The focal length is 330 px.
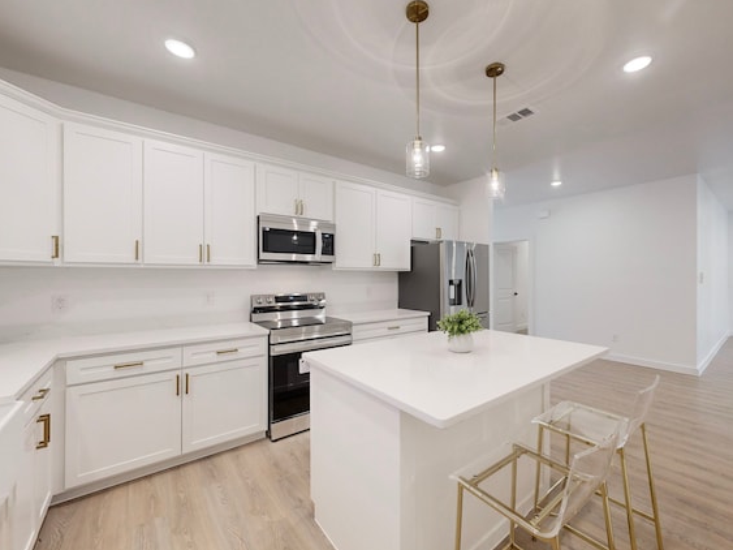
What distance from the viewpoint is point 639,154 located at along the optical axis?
3.65 m

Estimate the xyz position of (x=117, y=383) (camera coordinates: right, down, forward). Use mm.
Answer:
(-1582, 693, 2133)

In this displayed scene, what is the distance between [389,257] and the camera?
3.88 meters

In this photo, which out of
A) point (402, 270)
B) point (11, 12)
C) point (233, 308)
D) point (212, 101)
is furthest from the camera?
point (402, 270)

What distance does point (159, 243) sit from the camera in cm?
251

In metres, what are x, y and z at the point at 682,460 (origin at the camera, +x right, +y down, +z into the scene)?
(2.36, 1.38, 2.39)

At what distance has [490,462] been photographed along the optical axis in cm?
136

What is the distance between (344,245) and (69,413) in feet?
7.97

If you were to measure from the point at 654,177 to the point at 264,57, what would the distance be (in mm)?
5317

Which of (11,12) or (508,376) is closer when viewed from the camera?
(508,376)

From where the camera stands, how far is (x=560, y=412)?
5.87 feet

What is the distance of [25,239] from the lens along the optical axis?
78.7 inches

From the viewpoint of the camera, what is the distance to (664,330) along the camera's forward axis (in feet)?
15.1

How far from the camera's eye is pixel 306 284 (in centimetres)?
351

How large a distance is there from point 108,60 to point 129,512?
2785 millimetres

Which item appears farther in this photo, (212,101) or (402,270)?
(402,270)

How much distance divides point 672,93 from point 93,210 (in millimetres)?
4202

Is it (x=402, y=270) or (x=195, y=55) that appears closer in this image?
(x=195, y=55)

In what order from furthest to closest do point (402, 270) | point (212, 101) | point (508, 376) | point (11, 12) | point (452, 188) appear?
point (452, 188) > point (402, 270) > point (212, 101) > point (11, 12) > point (508, 376)

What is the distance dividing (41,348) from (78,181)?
109 cm

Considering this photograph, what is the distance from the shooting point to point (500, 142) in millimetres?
3296

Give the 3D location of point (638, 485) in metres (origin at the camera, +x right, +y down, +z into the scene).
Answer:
(1.78, 1.38, 2.11)

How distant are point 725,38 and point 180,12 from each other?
3.01m
